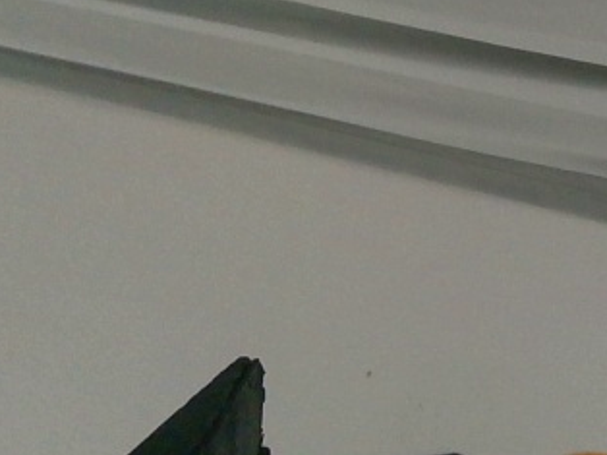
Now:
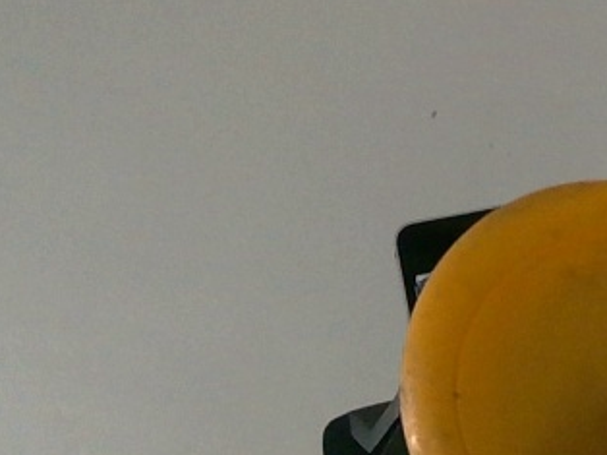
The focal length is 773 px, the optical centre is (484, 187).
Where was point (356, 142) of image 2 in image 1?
[295, 396]
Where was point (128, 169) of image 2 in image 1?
[65, 412]
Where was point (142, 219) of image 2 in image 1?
out of view
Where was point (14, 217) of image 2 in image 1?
out of view
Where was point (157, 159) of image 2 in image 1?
[97, 404]
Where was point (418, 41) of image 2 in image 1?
[362, 305]
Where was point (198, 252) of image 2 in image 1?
out of view
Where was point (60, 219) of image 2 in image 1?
out of view
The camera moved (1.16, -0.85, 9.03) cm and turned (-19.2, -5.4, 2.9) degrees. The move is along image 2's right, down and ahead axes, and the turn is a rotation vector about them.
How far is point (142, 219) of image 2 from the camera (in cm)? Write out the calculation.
Match in image 1: out of view, so can't triangulate
Estimated depth: about 81.9 cm
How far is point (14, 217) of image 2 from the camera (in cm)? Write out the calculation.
Match in image 1: out of view, so can't triangulate
Estimated depth: about 82.4 cm
